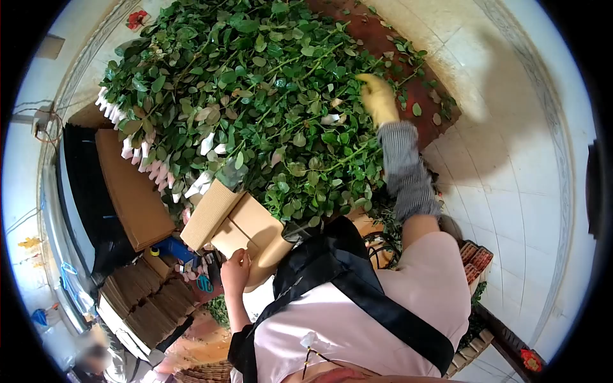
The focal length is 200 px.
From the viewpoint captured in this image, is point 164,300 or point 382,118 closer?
point 382,118

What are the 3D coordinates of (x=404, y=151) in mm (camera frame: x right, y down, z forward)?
(218, -82, 372)

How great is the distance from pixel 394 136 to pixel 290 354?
438 mm

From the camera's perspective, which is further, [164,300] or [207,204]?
[164,300]

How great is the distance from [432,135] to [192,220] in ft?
2.767

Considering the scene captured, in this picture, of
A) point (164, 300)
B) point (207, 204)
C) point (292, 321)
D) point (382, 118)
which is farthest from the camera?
point (164, 300)

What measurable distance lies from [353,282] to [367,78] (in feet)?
1.444

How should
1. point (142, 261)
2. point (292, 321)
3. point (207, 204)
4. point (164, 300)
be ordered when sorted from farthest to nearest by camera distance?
point (142, 261) > point (164, 300) > point (207, 204) > point (292, 321)

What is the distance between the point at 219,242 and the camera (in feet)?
1.860

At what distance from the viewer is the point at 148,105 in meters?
0.393

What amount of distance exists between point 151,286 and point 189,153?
1.782ft

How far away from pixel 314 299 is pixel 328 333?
0.201ft

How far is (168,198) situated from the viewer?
0.641 m

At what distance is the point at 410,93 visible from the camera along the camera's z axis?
581mm

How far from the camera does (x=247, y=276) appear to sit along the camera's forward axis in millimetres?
461

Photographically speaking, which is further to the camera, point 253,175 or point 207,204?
point 253,175

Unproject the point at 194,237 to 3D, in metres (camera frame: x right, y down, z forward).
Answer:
(-0.302, 0.133, 0.476)

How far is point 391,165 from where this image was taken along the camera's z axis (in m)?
0.404

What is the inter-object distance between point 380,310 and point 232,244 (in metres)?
0.486

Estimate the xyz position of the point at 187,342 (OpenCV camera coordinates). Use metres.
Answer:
(-1.480, 1.965, 1.617)

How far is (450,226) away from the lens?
4.211 ft

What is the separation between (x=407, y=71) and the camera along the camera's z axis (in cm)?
57.4

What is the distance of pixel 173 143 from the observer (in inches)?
20.35
